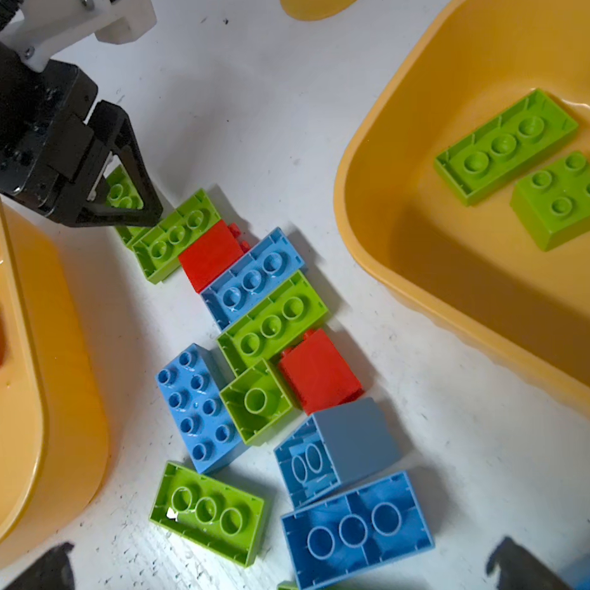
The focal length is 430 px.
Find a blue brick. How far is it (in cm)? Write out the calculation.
Location: (362, 529)
Edge pixels: (290, 554), (419, 508)
Apparent size = √((419 − 290)² + (554 − 508)²) = 137 px
Physical size ≈ 6.3 cm
Depth = focal length × physical size ÷ apparent size = 430 × 6.3 ÷ 137 = 19.8 cm
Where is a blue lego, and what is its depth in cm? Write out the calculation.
Location: (269, 262)
Edge pixels: (209, 311), (292, 246)
Apparent size = √((292 − 209)² + (311 − 246)²) = 105 px
Physical size ≈ 6.4 cm
Depth = focal length × physical size ÷ apparent size = 430 × 6.4 ÷ 105 = 26.2 cm
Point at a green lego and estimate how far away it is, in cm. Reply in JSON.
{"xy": [531, 127], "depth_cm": 22.9}
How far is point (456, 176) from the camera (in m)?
0.236
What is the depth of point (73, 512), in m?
0.249
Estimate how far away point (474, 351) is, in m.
0.219
